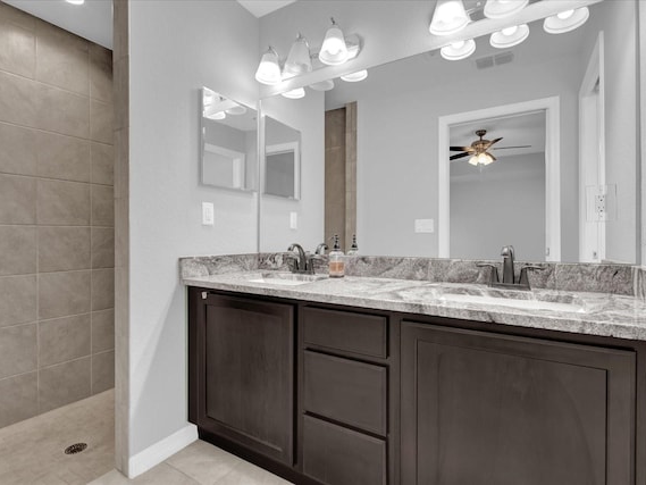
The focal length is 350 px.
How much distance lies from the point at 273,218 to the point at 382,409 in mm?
1427

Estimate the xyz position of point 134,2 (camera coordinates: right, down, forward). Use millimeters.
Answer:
(-864, -1097, 1610)

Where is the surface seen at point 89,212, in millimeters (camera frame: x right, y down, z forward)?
(-1587, -200, 2384)

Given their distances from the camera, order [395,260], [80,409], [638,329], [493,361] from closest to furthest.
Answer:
[638,329] < [493,361] < [395,260] < [80,409]

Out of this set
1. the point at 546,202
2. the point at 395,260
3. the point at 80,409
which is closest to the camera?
the point at 546,202

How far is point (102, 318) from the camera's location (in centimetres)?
247

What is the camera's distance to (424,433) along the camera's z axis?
1.14m

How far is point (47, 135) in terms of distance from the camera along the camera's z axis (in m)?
2.16

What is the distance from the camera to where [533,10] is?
151cm

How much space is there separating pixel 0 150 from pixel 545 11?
2.82m

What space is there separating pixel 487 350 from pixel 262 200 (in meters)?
1.67

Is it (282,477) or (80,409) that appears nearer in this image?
(282,477)

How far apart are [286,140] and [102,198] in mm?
1360

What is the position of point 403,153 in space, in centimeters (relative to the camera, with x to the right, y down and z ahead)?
(42, -46, 184)

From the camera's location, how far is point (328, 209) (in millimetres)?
2102

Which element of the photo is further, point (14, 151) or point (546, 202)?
point (14, 151)

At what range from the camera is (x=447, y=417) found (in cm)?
110

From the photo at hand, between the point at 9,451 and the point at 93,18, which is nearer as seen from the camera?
the point at 9,451

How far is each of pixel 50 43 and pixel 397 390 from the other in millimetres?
2784

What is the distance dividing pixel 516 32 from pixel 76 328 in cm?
300

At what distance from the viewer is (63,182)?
7.37 feet

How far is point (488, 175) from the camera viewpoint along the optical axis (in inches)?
62.5

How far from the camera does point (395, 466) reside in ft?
3.94
